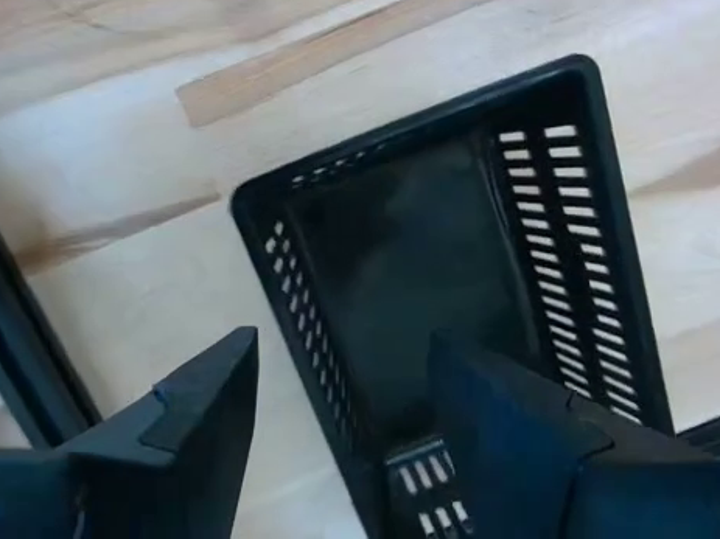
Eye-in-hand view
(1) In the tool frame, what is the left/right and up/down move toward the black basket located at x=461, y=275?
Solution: You'd move 5.5 cm to the right and 2.2 cm down.
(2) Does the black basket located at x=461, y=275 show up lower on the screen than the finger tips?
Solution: No.
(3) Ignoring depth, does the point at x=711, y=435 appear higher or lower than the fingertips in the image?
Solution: The point at x=711, y=435 is lower in the image.
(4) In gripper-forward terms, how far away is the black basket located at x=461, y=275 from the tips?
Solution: Estimated 10.3 cm.
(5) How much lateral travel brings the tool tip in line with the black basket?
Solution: I'd say 5.5 cm to the right.
